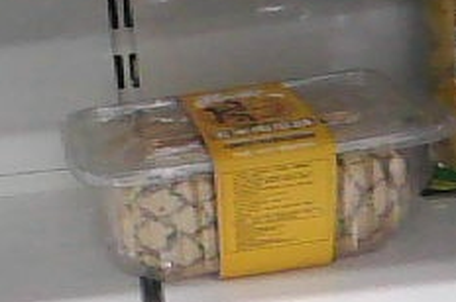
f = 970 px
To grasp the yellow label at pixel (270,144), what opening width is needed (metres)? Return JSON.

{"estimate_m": 0.07}

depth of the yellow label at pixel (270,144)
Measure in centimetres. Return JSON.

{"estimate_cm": 59}

